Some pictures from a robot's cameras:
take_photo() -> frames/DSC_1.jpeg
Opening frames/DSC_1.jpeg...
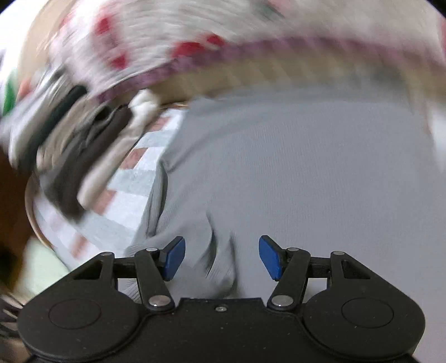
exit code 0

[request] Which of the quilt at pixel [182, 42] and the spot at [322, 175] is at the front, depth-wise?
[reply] spot at [322, 175]
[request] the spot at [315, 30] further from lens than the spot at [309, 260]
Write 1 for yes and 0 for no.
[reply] 1
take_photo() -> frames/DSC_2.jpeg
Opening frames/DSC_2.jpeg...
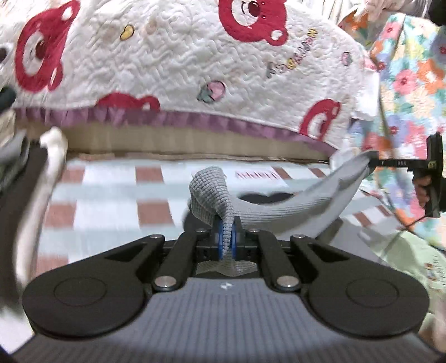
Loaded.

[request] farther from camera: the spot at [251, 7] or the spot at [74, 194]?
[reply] spot at [251, 7]
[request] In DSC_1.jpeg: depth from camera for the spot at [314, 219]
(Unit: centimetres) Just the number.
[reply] 21.5
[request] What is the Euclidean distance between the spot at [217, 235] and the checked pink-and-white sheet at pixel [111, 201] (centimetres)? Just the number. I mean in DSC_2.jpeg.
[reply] 37.1
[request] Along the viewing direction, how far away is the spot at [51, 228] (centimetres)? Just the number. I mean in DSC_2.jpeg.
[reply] 28.3
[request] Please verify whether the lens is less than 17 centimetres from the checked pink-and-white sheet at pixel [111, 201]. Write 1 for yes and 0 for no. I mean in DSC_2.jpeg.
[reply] 0
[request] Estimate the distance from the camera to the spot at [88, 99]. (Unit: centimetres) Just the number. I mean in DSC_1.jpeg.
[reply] 43.1
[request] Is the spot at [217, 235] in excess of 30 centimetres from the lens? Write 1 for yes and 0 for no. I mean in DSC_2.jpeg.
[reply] 0
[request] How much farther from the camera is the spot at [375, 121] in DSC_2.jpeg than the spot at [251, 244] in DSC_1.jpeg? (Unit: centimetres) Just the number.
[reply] 51.5
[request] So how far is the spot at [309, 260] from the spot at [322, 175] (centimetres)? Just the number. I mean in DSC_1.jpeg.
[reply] 18.9
